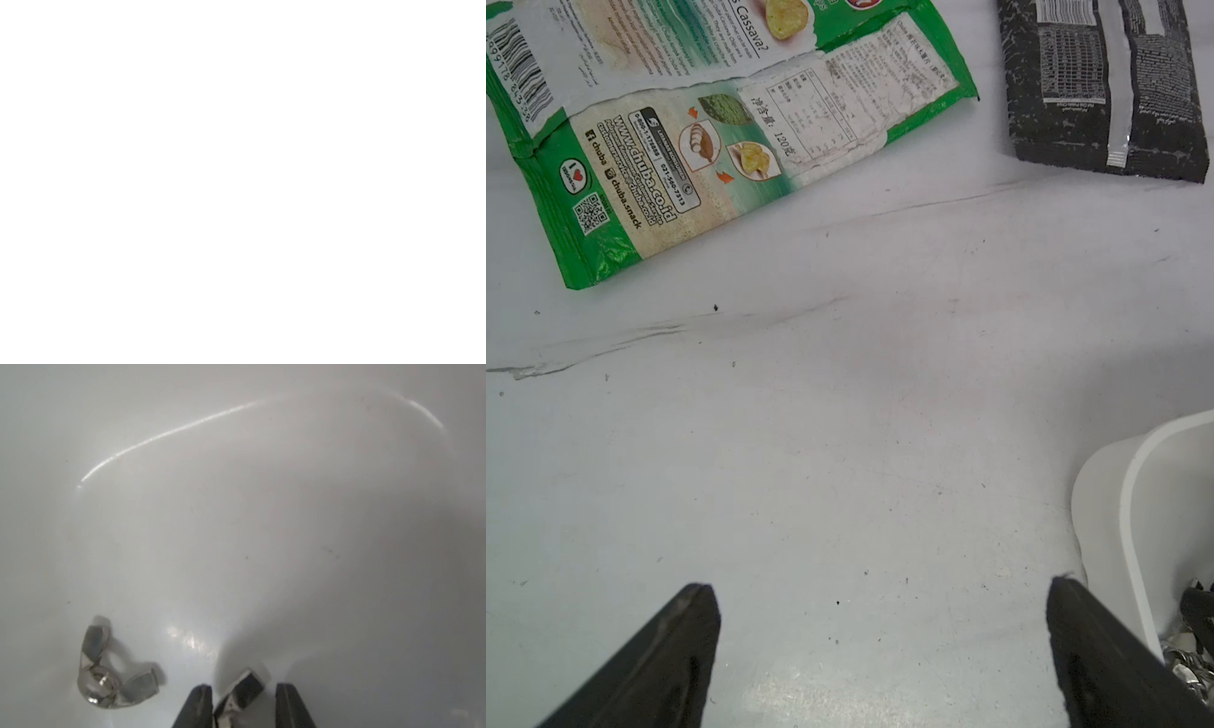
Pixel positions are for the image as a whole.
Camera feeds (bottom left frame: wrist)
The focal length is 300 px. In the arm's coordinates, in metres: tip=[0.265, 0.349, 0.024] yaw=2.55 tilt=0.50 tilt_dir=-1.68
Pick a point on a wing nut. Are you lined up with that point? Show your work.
Wing nut: at (239, 703)
Going straight down, the gripper lands at: (249, 699)
Error right in the picture ~ -0.003 m
Error up in the picture ~ -0.001 m
Picture right, in the arm's axes = (cos(yaw), sin(yaw)) = (cos(2.55), sin(2.55)) = (-0.830, 0.558)
Picture up, in the arm's axes = (-sin(yaw), cos(yaw)) = (-0.558, -0.830)
Move = error right * picture right + error up * picture up = -0.003 * (-0.830, 0.558) + (-0.001) * (-0.558, -0.830) = (0.003, -0.001) m
New position = tip + move = (0.265, 0.349) + (0.003, -0.001) = (0.268, 0.348) m
Length of the move = sqrt(0.003**2 + (-0.001)**2) = 0.003 m
Lined up (within 0.02 m)? 0.003 < 0.02, so yes
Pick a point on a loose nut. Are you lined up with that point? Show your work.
Loose nut: at (109, 675)
Going straight down, the gripper lands at: (249, 699)
Error right in the picture ~ -0.055 m
Error up in the picture ~ -0.001 m
Picture right, in the arm's axes = (cos(yaw), sin(yaw)) = (cos(2.55), sin(2.55)) = (-0.830, 0.558)
Picture up, in the arm's axes = (-sin(yaw), cos(yaw)) = (-0.558, -0.830)
Move = error right * picture right + error up * picture up = -0.055 * (-0.830, 0.558) + (-0.001) * (-0.558, -0.830) = (0.046, -0.030) m
New position = tip + move = (0.265, 0.349) + (0.046, -0.030) = (0.311, 0.319) m
Length of the move = sqrt(0.046**2 + (-0.030)**2) = 0.055 m
Lined up (within 0.02 m)? 0.055 >= 0.02, so no
